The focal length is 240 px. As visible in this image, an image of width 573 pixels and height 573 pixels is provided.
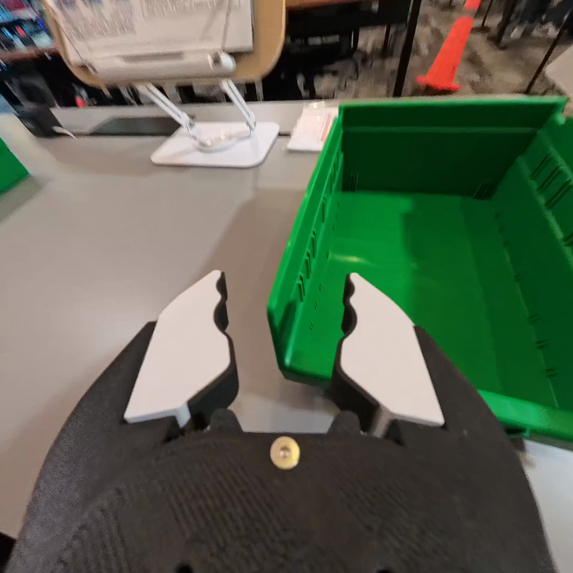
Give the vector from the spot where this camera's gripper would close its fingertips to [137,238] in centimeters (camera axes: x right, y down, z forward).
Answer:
(-20.7, -6.0, 18.7)

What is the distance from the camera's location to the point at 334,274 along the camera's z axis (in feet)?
0.85

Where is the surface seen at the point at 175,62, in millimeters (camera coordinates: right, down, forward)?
(-139, -282, 302)

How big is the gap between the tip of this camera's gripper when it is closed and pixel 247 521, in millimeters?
115

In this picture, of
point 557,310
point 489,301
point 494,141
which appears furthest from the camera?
point 494,141

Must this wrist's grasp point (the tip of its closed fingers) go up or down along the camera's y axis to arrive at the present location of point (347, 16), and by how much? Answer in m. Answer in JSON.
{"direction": "up", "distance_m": 1.400}

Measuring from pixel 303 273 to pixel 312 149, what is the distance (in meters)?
0.34

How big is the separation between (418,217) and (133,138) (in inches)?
24.24

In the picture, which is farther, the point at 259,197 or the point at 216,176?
the point at 216,176

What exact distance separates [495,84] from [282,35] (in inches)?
124.38

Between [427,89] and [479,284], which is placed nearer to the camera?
[479,284]

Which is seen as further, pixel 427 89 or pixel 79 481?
pixel 427 89

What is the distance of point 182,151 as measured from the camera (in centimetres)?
46.5

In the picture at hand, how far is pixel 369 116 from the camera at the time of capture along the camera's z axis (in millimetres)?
272

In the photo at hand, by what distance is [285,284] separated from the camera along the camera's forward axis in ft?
0.46

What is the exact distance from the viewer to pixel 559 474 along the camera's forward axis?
15.2 cm

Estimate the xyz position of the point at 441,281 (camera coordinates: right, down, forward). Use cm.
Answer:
(15.4, -0.5, 23.9)

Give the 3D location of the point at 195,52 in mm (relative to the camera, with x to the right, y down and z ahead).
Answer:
(-114, -292, 300)

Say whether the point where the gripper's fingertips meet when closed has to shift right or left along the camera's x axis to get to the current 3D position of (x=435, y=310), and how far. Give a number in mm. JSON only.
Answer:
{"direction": "right", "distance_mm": 138}

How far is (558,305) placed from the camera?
18.2 cm

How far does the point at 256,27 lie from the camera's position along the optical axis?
11.00 inches

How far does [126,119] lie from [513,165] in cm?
79.3

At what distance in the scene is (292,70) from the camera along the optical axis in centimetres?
174.0

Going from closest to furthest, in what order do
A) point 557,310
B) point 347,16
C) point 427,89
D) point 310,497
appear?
point 310,497
point 557,310
point 347,16
point 427,89

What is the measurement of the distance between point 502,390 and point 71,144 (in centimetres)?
85.3

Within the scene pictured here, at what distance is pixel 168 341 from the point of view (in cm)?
8.2

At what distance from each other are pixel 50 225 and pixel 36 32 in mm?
2757
